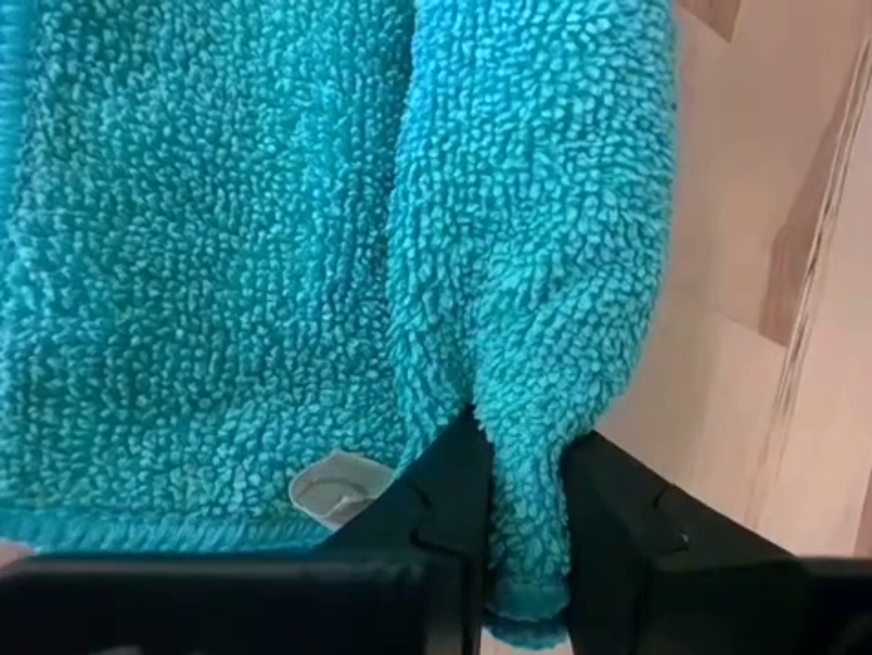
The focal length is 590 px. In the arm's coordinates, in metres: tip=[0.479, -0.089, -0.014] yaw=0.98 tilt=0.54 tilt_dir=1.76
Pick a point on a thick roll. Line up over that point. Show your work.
Thick roll: at (542, 218)
Spot straight below the gripper: (525, 437)
Offset right in the image ≈ -0.006 m, after correcting for the viewing angle (in raw pixels, the point is right of the landing spot)
Offset up in the image ≈ 0.037 m
Image right, in the arm's axes = (cos(yaw), sin(yaw)) = (cos(0.98), sin(0.98)) = (0.557, 0.830)
Image up, in the arm's axes = (-sin(yaw), cos(yaw)) = (-0.830, 0.557)
Move = offset right × image right + offset up × image up = -0.006 × (0.557, 0.830) + 0.037 × (-0.830, 0.557) = (-0.034, 0.016) m
Target = tip + move = (0.479, -0.089) + (-0.034, 0.016) = (0.445, -0.073) m
Length of the move = √((-0.034)² + 0.016²) = 0.038 m
Lined up before moving (within 0.02 m)? 0.038 ≥ 0.02, so no
